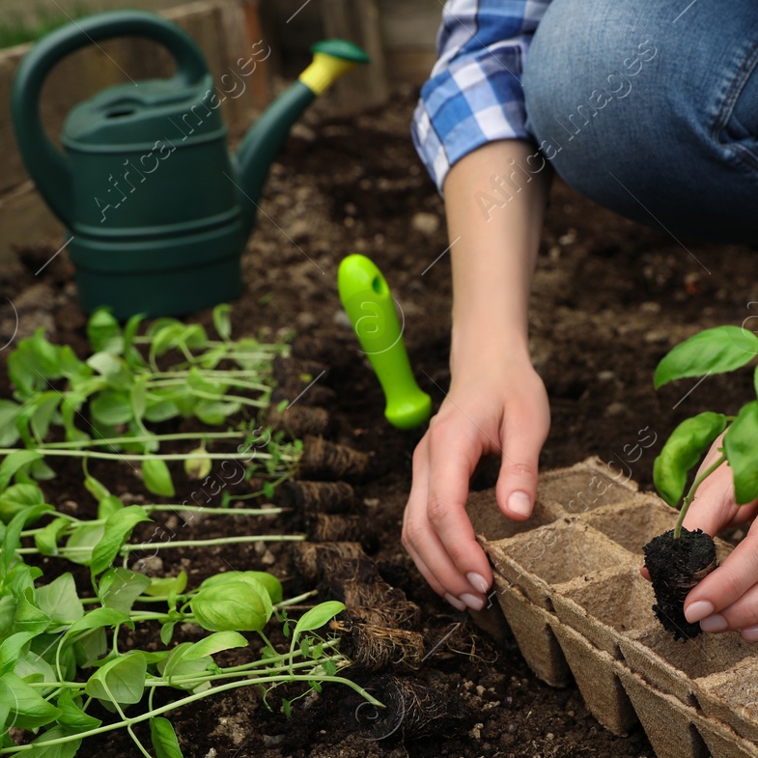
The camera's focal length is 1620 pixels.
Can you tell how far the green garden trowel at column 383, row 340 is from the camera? 977 millimetres
